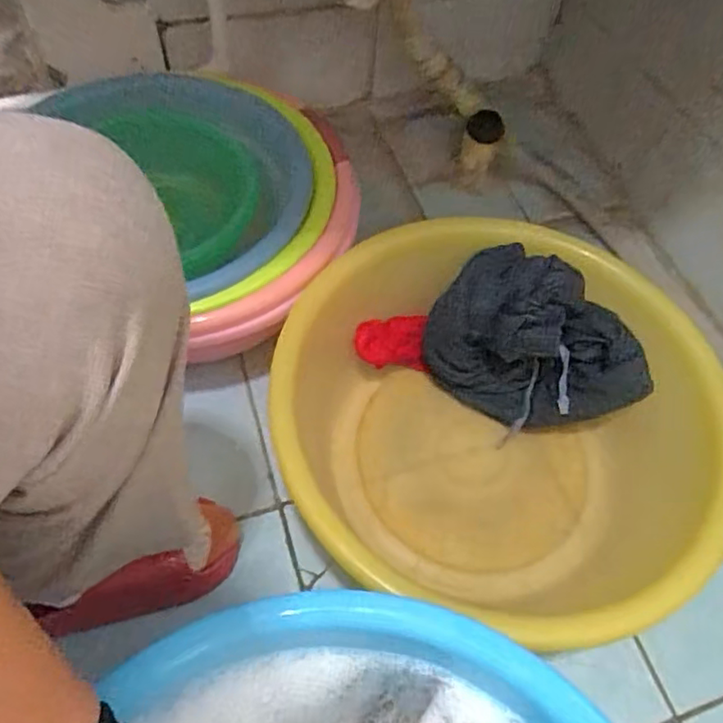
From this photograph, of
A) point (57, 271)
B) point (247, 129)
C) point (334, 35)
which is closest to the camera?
point (57, 271)

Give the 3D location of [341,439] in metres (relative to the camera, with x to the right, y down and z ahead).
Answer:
(-0.023, 0.089, 0.699)

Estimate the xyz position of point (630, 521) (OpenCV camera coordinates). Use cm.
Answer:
(27.4, 16.3, 62.7)

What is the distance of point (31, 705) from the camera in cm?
27.0

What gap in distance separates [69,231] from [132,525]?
29.2 cm

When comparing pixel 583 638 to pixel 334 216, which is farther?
pixel 334 216

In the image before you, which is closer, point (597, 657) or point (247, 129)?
point (597, 657)

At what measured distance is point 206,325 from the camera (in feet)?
1.919

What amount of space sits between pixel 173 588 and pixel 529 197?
0.721 metres

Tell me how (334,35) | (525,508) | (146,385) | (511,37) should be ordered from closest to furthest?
(146,385), (525,508), (334,35), (511,37)

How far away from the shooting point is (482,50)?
108.7 centimetres

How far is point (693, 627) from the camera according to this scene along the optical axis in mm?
601

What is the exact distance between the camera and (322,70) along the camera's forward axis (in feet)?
3.156

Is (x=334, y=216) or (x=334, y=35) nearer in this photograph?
(x=334, y=216)

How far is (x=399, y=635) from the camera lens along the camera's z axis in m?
0.426

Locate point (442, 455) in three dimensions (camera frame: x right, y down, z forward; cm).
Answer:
(9.1, 10.6, 69.8)

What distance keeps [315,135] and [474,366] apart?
12.57 inches

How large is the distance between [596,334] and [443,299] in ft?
0.532

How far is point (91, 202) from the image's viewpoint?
8.97 inches

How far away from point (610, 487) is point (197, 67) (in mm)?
710

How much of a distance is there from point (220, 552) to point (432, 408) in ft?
0.937

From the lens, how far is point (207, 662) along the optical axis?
409 mm

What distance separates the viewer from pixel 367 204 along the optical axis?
0.935 meters
